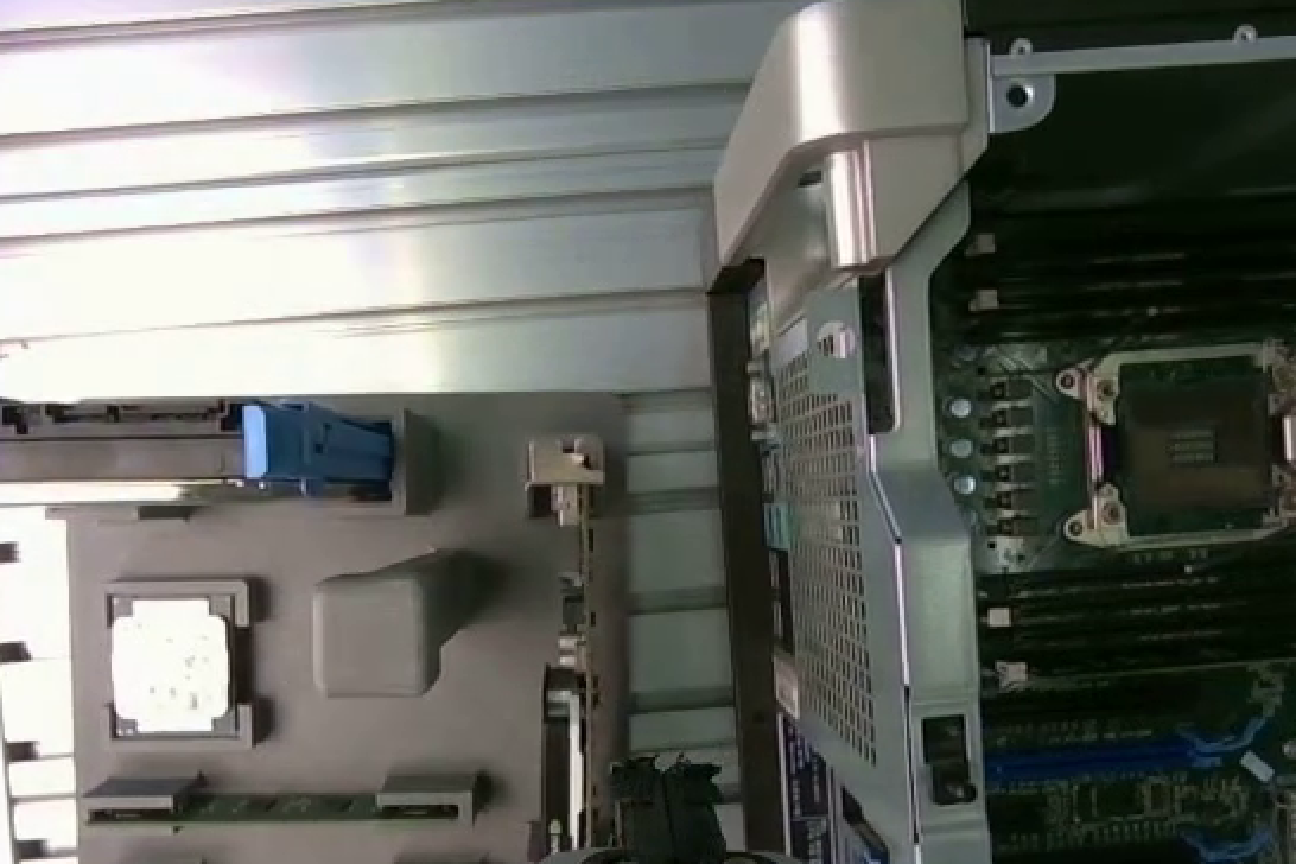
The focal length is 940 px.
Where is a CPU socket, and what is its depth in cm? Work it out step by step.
Position in the image: (1195, 428)
Endpoints: (1180, 350), (1192, 542)
Size in the image = √((1192 − 1180)² + (542 − 350)²) = 192 px
Actual size ≈ 7.3 cm
Distance = focal length × actual size ÷ size in the image = 940 × 7.3 ÷ 192 = 35.7 cm
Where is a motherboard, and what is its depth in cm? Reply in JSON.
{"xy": [1152, 378], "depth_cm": 35.1}
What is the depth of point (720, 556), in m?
0.373
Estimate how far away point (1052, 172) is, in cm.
30.8
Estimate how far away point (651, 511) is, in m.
0.372
